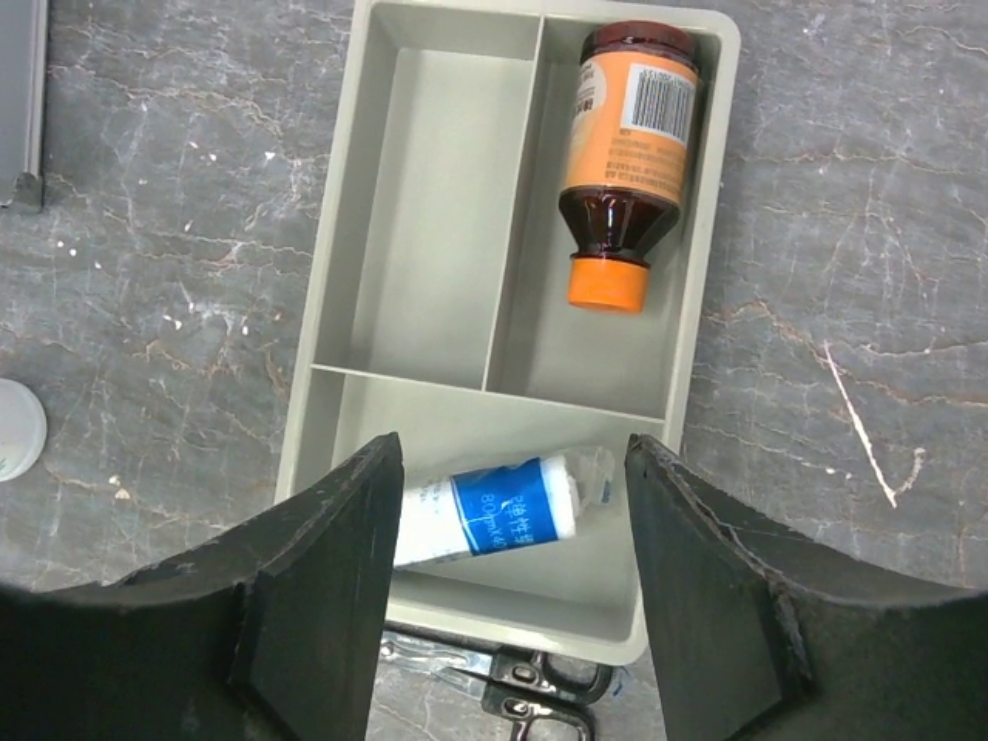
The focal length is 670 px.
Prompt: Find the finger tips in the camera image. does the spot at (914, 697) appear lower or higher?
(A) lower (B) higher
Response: (A)

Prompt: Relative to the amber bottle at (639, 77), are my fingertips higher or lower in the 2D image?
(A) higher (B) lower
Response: (B)

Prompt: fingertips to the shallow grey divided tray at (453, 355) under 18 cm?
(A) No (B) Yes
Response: (B)

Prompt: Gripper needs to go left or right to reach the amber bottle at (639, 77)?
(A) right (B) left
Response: (A)

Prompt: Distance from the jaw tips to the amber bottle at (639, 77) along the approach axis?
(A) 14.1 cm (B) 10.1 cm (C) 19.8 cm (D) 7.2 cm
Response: (A)

